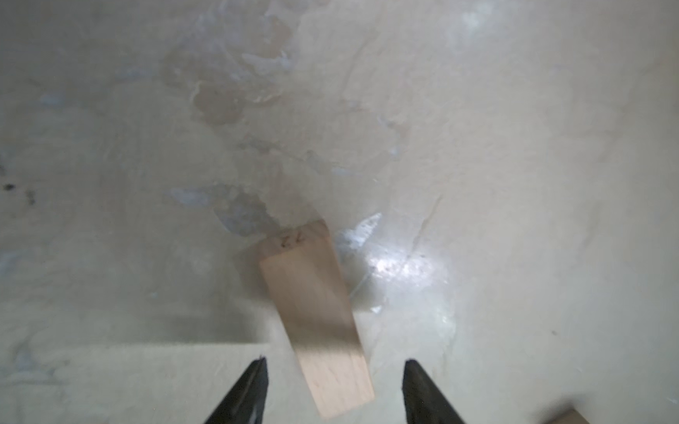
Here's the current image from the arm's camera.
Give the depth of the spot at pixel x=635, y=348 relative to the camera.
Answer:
6.6in or so.
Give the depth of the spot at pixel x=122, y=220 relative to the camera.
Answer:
3.3in or so.
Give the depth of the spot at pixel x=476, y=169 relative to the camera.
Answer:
4.1in or so.
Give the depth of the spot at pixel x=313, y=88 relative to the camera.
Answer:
3.3in or so.
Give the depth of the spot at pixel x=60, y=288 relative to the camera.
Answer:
3.5in or so.
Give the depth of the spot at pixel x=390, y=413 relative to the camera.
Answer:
5.6in or so.
